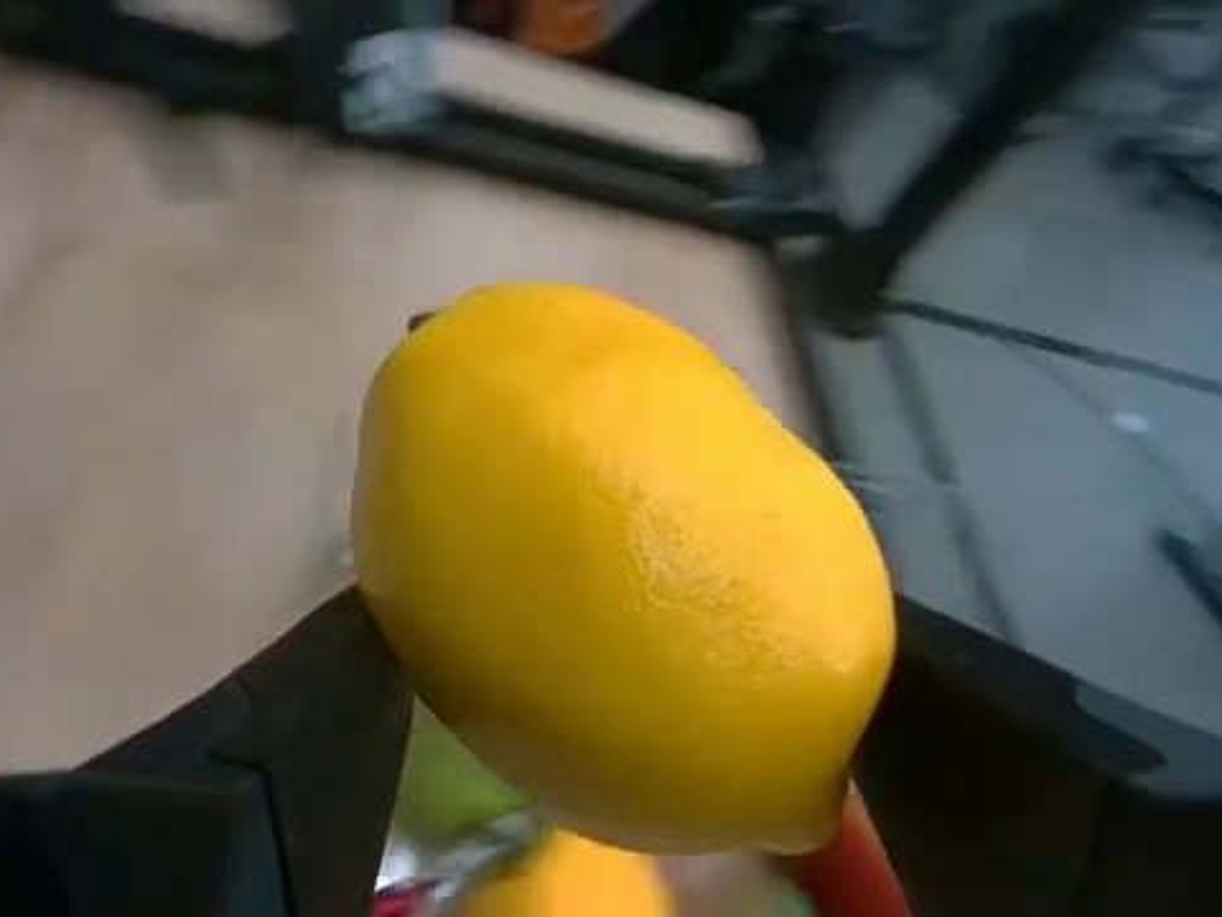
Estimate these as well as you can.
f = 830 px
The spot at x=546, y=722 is 30.1 cm above the table.
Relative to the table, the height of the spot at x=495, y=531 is 30.9 cm.
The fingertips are 28.6 cm off the table.
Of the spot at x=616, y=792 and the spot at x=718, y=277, the spot at x=718, y=277 is lower.
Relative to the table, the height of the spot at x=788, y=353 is 0.0 cm.
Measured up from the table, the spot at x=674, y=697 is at 30.9 cm.
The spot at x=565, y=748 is 30.0 cm above the table.
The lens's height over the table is 37.8 cm.
